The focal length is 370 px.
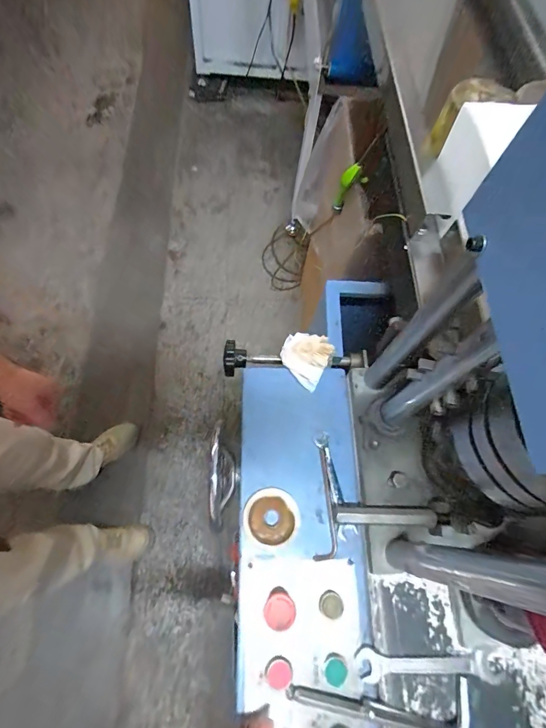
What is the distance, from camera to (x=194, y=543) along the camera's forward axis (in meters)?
1.136

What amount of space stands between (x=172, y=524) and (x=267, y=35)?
79.91 inches

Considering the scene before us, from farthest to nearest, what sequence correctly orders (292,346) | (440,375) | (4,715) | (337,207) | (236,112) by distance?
(236,112) > (4,715) > (337,207) > (292,346) > (440,375)

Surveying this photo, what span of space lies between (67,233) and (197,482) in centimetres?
112.0

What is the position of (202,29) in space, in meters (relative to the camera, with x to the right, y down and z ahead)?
(-0.345, -1.628, 1.790)

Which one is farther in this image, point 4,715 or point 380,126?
point 4,715

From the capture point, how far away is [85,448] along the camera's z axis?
1.106m

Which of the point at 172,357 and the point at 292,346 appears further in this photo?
the point at 172,357

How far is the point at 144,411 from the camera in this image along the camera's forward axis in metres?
1.333

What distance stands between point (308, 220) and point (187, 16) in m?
1.561

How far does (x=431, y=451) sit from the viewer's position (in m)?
0.474

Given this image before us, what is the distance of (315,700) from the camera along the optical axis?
415 mm

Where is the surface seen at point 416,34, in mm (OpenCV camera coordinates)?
(187, -430, 480)

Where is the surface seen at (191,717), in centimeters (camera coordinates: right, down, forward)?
(-22.2, 96.0, 99.8)

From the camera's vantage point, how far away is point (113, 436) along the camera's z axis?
4.129ft

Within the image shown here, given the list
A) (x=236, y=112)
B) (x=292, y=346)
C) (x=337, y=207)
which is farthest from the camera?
(x=236, y=112)

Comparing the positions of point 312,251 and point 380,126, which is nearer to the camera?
point 380,126

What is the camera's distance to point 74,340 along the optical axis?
139.6 cm

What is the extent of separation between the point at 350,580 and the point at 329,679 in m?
0.104

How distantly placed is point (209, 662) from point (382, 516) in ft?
3.075

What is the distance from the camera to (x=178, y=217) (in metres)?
1.626

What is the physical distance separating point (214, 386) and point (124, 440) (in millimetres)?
357

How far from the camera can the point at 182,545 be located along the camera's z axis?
1.131 metres
